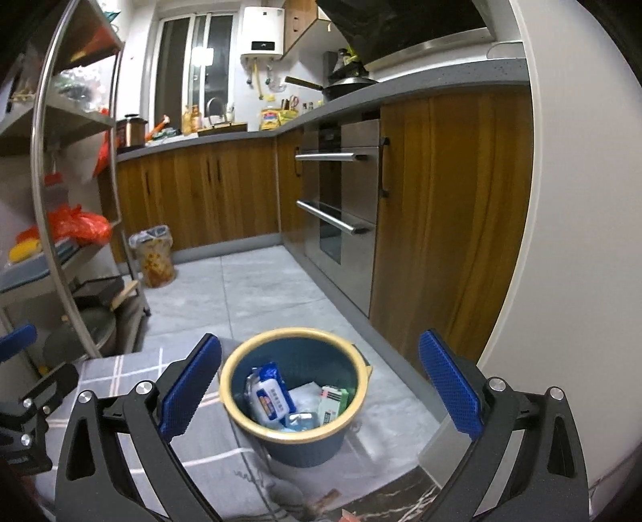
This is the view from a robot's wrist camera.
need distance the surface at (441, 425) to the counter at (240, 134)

approximately 160.9 centimetres

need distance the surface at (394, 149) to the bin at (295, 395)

approximately 62.1 centimetres

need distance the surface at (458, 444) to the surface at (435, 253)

approximately 38.3 centimetres

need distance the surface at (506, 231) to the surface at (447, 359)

approximately 34.1 centimetres

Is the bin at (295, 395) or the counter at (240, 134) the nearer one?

the bin

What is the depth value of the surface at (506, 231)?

approximately 30.6 centimetres

